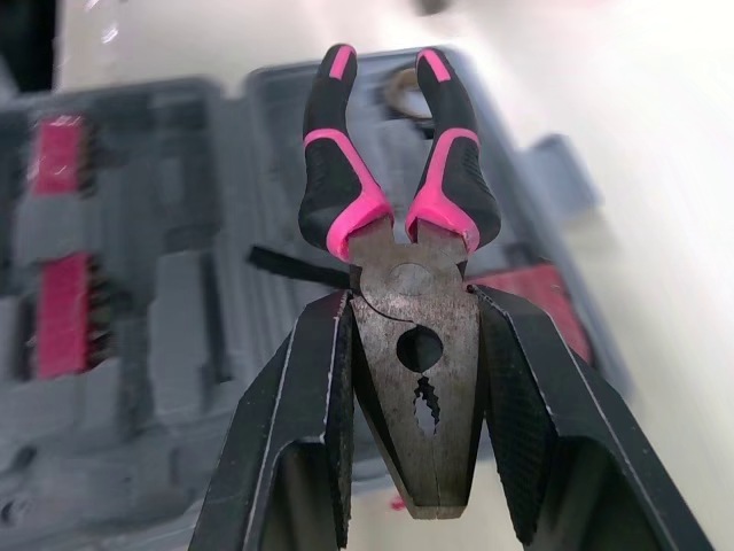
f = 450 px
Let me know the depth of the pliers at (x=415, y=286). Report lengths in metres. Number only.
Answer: 0.088
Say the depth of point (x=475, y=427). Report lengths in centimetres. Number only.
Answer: 7.8
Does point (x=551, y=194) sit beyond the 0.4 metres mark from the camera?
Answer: no
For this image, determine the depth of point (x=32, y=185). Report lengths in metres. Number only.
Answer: 0.186
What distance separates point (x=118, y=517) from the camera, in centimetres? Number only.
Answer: 14.7
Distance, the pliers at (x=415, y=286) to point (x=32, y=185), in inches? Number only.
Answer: 7.3
